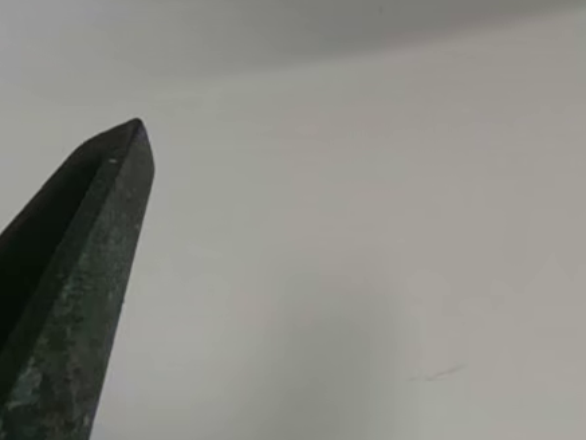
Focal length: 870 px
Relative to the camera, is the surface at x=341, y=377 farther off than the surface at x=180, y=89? No.
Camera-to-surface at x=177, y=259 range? Its depth is about 11.5 inches.
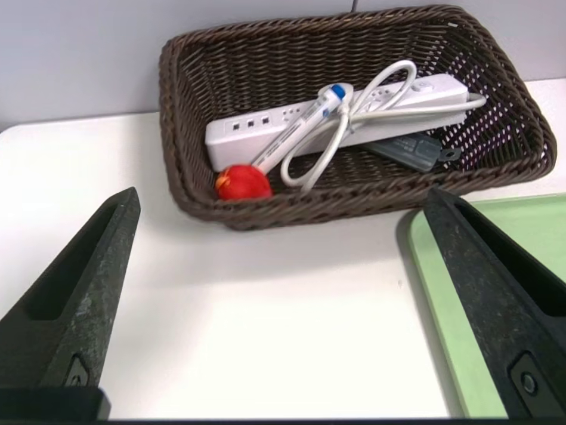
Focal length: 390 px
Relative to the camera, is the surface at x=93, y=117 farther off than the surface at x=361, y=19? Yes.
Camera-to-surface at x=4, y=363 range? Its depth is about 2.4 inches.
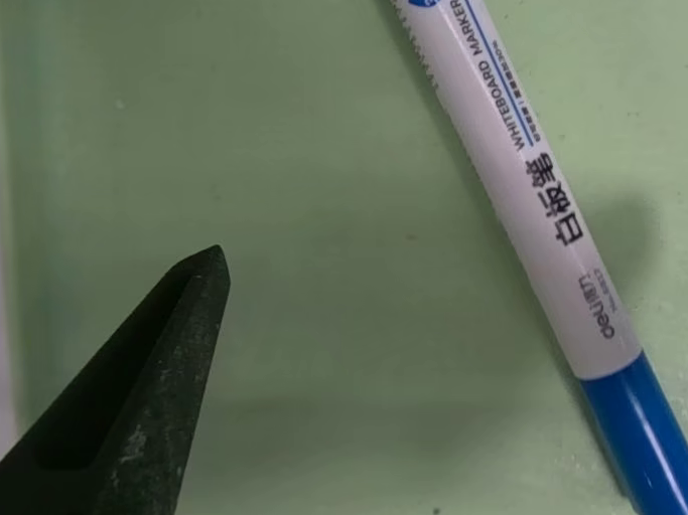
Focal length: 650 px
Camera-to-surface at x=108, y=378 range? Its depth is about 3.5 inches.
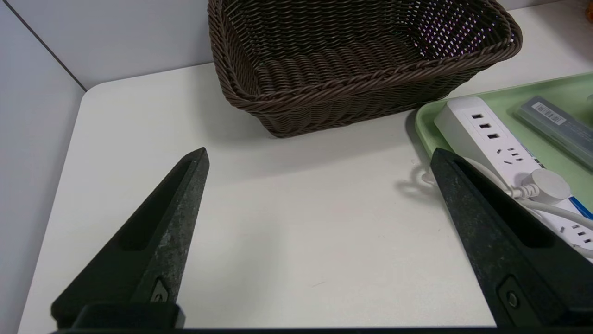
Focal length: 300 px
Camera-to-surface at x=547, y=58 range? Its depth is about 16.0 inches.
